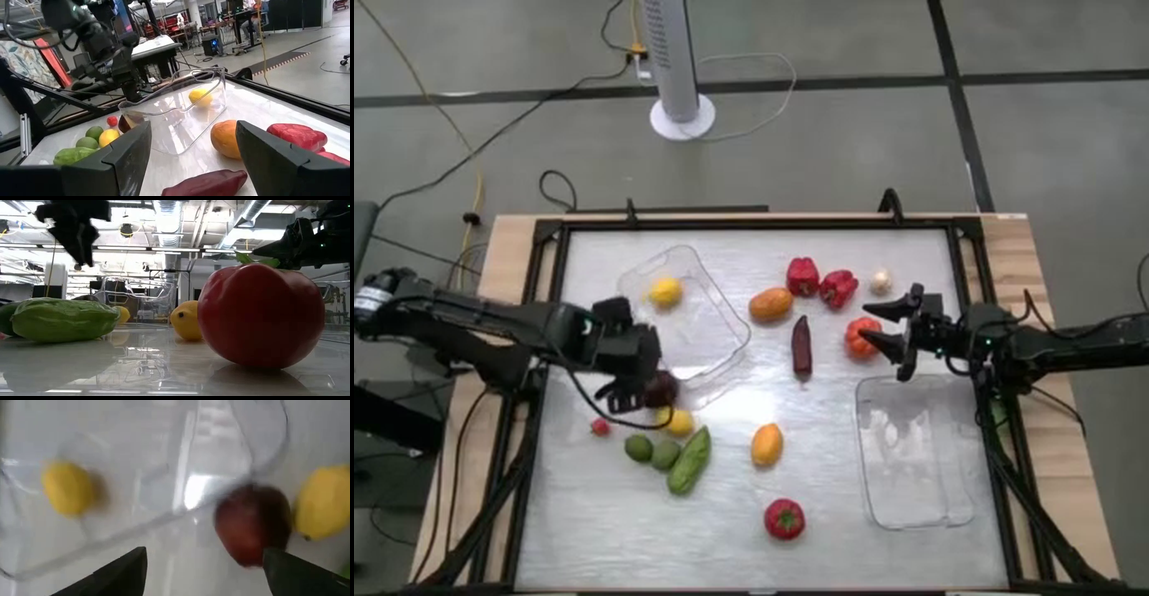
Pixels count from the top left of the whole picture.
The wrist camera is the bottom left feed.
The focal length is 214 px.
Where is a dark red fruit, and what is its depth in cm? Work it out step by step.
Position in the image: (252, 525)
Opposite edges: (224, 546), (286, 499)
Span in pixels = √((286 - 224)² + (546 - 499)²) = 78 px
True span ≈ 6.8 cm
Distance = focal length · true span / span in pixels = 214 · 6.8 / 78 = 18.7 cm
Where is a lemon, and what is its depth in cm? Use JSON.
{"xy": [329, 498], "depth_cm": 17.7}
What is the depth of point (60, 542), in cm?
29.3
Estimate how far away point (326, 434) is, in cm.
21.6
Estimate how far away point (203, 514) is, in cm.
24.8
